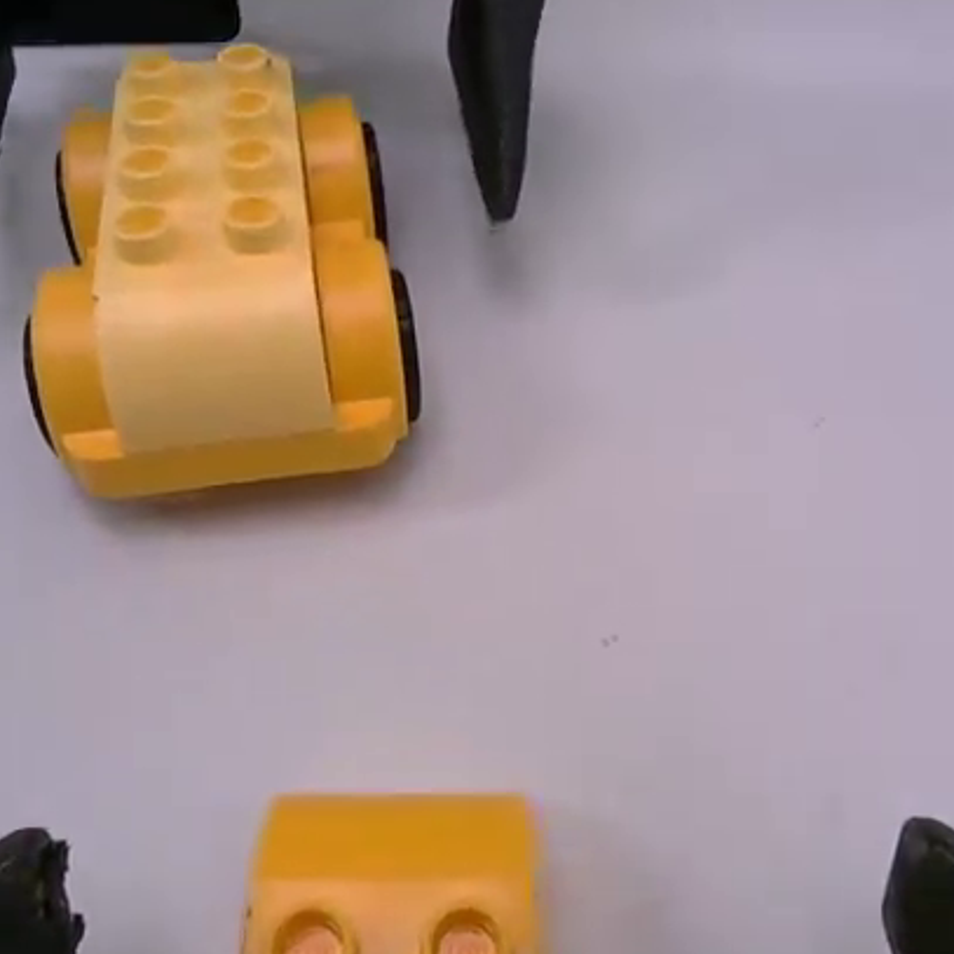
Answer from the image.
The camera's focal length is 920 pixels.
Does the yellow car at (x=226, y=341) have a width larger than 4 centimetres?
yes
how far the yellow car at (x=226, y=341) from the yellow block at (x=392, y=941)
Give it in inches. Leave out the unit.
3.3
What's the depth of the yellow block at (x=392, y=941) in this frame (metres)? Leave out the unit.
0.095
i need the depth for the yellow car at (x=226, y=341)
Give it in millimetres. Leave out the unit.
134
